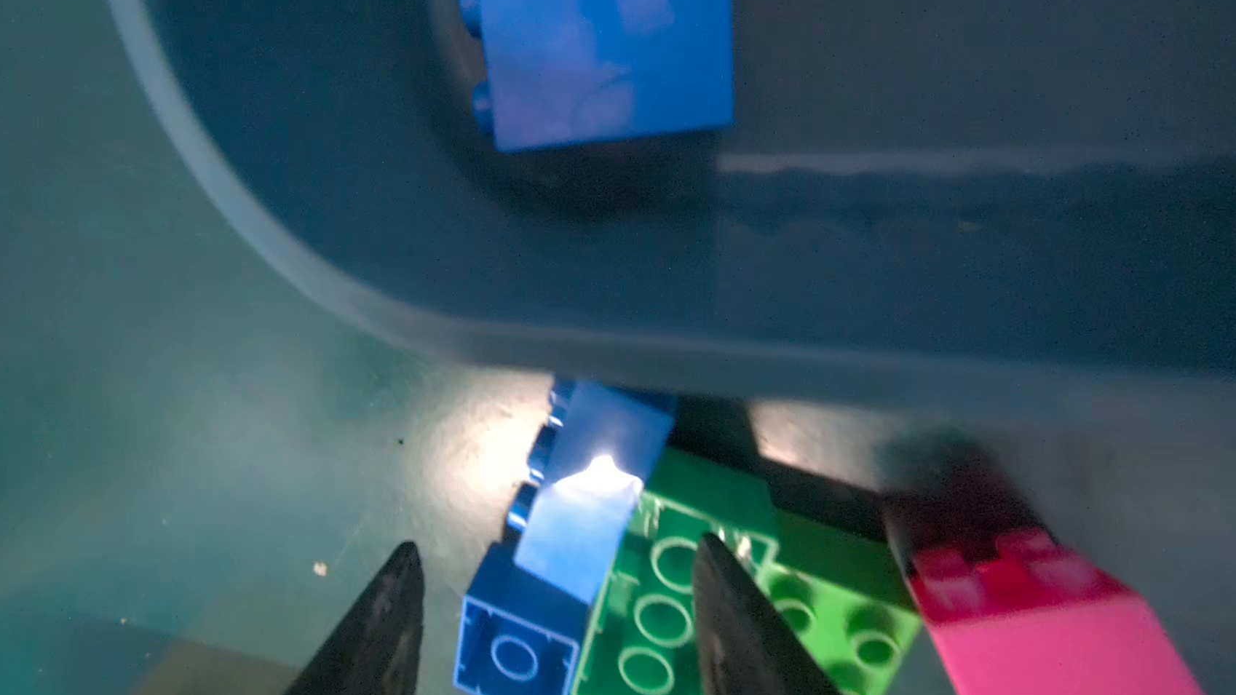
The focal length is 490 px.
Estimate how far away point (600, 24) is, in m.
0.073
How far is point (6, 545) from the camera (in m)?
0.237
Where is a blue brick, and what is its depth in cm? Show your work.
Location: (523, 621)
Edge pixels: (462, 609), (576, 662)
Span in the image = sqrt((576 - 462)^2 + (662 - 609)^2) = 126 px
Actual span ≈ 3.2 cm
Distance = focal length * actual span / span in the image = 490 * 3.2 / 126 = 12.4 cm
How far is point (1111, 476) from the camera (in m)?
0.098
